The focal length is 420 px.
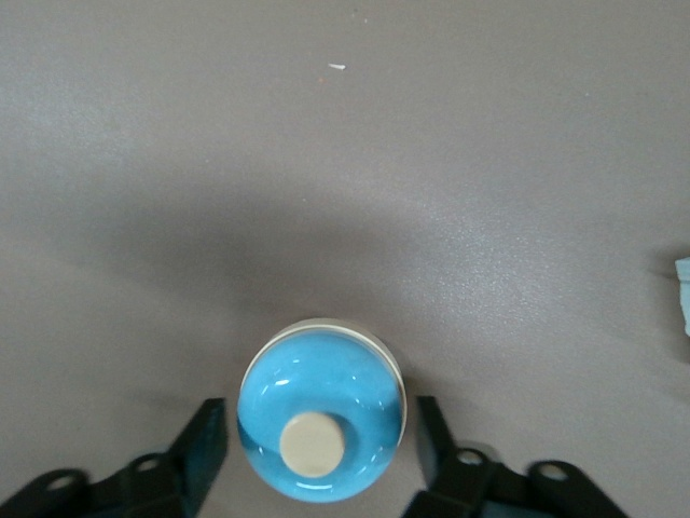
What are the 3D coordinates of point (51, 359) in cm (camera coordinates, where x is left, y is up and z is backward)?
(12.0, -4.0, -16.8)

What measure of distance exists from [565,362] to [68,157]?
0.211m

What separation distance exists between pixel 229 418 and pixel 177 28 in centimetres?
15.5

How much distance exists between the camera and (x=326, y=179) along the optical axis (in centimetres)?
16.1

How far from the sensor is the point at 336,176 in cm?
16.1

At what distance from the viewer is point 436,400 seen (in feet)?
0.482

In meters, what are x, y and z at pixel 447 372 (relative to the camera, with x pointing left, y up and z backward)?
(-0.039, -0.043, -0.161)

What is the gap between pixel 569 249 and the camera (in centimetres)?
15.8

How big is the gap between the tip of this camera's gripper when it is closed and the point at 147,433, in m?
0.071

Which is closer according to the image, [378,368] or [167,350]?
[378,368]

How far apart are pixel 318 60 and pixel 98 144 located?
9.3 cm

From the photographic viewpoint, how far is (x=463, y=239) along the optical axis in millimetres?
160

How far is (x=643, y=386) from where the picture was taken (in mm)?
158

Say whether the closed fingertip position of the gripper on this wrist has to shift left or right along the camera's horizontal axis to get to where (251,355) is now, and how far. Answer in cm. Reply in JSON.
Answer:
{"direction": "left", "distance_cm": 2.7}

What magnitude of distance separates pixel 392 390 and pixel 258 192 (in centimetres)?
8.9

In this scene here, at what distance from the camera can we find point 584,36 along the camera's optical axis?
15.5 centimetres

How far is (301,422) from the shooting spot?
0.126 m

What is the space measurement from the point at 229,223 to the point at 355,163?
0.179ft

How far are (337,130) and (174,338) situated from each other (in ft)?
0.342

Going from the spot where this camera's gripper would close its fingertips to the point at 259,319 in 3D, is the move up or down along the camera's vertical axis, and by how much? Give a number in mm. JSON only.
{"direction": "up", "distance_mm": 37}

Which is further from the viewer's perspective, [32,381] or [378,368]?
[32,381]

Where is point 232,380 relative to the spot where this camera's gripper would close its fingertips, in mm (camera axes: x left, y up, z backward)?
(35, 12, -1)

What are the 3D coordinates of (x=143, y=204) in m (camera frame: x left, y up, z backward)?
(0.081, 0.022, -0.165)

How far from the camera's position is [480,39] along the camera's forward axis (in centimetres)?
15.7
